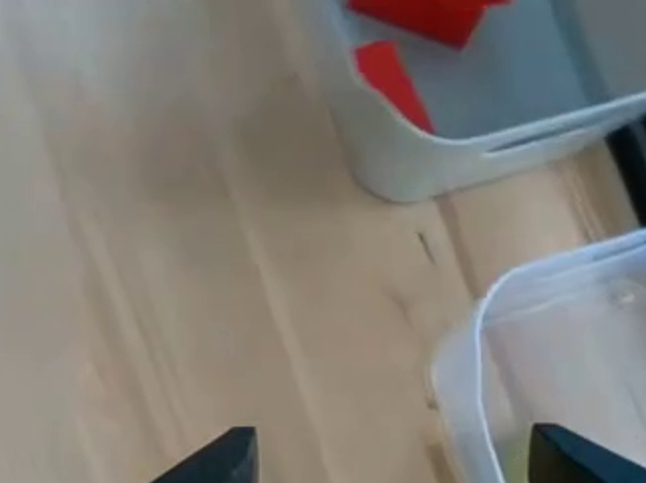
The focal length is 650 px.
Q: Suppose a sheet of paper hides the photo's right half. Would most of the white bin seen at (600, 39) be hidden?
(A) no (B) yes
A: (B) yes
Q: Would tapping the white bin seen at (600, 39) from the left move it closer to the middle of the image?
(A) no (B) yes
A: (A) no
